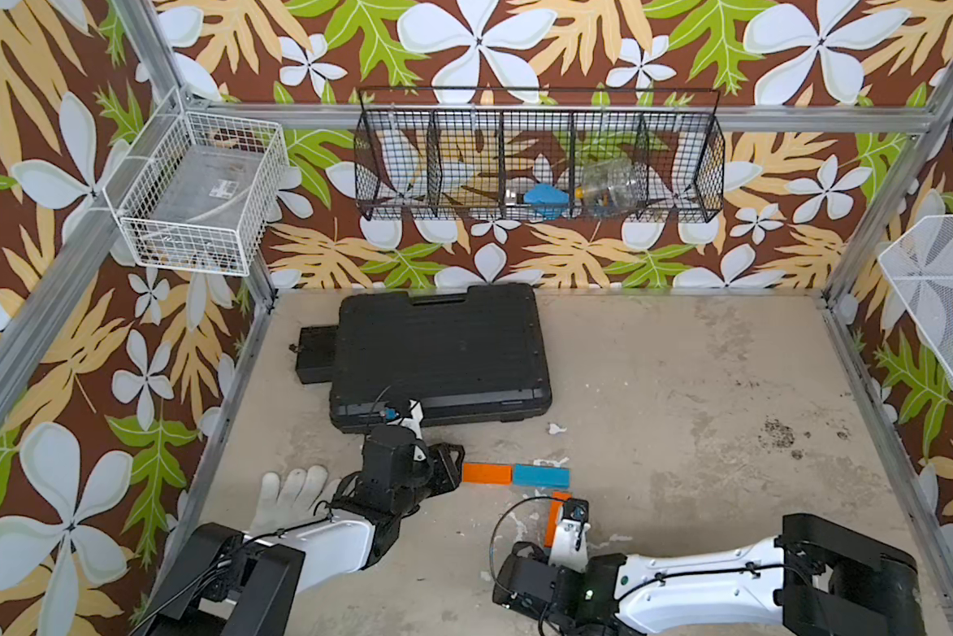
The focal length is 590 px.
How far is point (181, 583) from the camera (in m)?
0.463
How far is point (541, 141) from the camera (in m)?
0.977
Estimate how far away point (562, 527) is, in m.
0.790
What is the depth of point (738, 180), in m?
1.064
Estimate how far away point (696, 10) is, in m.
0.843
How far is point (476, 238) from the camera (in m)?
1.174
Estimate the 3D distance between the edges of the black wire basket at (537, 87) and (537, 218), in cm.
21.0
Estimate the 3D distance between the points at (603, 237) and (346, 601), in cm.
78.2
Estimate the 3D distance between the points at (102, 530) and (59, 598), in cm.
9.8
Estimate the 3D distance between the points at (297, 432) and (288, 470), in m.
0.078
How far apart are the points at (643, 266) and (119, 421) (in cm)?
94.3
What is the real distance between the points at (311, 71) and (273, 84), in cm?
6.9
